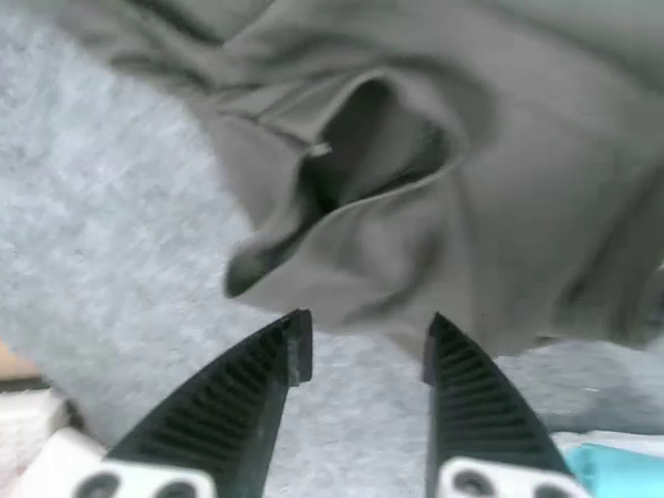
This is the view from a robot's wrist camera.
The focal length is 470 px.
what is the distance from camera to the point at (362, 374) minus the distance to the point at (505, 243)
(A) 3 centimetres
(B) 5 centimetres
Answer:
B
Does the point at (406, 394) appear closer to the camera than the point at (381, 63) in this picture?
(A) Yes
(B) No
Answer:
B
Is the point at (86, 369) located more distant from the camera compared to the point at (61, 241)?
(A) Yes
(B) No
Answer:
A
What is the Euclidean distance between the point at (406, 394) and the point at (505, 243)?
(A) 2 centimetres
(B) 9 centimetres
(C) 4 centimetres
Answer:
B
Give me the depth of the point at (551, 166).
(A) 32 centimetres
(B) 16 centimetres
(C) 7 centimetres
Answer:
B
Say how far the point at (86, 369) is from the point at (551, 166).
(A) 22 centimetres
(B) 14 centimetres
Answer:
A
